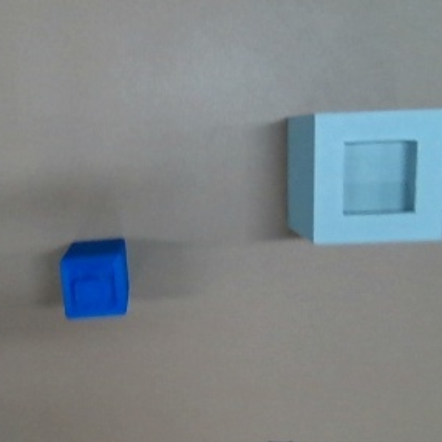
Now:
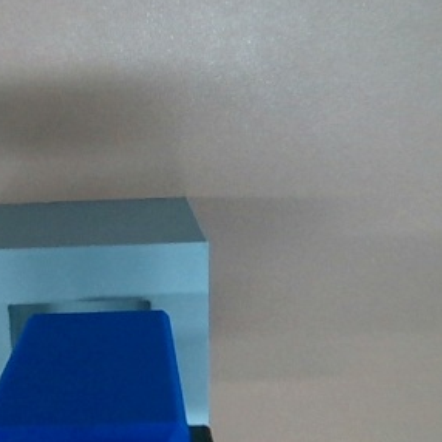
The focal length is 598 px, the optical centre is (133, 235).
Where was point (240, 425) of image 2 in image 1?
[428, 257]
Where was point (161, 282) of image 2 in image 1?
[426, 129]
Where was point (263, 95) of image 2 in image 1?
out of view
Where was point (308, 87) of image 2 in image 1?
out of view
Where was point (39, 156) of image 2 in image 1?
[318, 88]
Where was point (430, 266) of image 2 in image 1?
out of view
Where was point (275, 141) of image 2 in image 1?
out of view
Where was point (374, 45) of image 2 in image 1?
out of view
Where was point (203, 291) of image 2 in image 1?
out of view
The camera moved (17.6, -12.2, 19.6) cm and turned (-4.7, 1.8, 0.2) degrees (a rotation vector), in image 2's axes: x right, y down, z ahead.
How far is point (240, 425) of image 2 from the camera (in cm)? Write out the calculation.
Same point in image 1: (428, 257)
Lens distortion: small
With the camera's turn undone = (428, 257) rotated by (4.7, -1.8, -0.2) degrees = (405, 207)
Disparity in y = 207 - 425 = -218 px
Pixels from centre = 207 - 235 = -28 px
Depth = (focal length · move down - pixels from centre · move ahead) / disparity = (598 · (-12.2) - (-28) · 19.6) / (-218) = (-7295.6 - (-548.8)) / (-218) = -6746.8 / (-218) = 30.9 cm
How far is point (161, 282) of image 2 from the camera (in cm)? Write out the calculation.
Same point in image 1: (426, 129)
Lens distortion: small
With the camera's turn undone = (426, 129) rotated by (4.7, -1.8, -0.2) degrees = (408, 79)
Disparity in x = 408 - 161 = 247 px
Pixels from centre = 408 - 133 = 275 px
Depth = (focal length · move right - pixels from centre · move ahead) / disparity = (598 · 17.6 - 275 · 19.6) / 247 = (10524.8 - 5390) / 247 = 5134.8 / 247 = 20.8 cm
